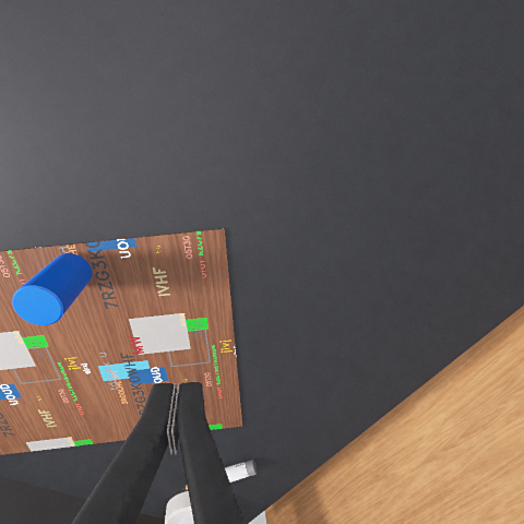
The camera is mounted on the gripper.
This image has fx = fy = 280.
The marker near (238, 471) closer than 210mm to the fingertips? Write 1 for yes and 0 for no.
0

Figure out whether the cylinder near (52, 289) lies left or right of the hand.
left

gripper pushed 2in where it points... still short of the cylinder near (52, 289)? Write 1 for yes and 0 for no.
1

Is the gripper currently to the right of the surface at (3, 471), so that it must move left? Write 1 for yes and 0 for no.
1

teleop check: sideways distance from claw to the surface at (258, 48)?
right by 5.0cm

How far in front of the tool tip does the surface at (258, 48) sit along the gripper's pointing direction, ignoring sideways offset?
15.1cm

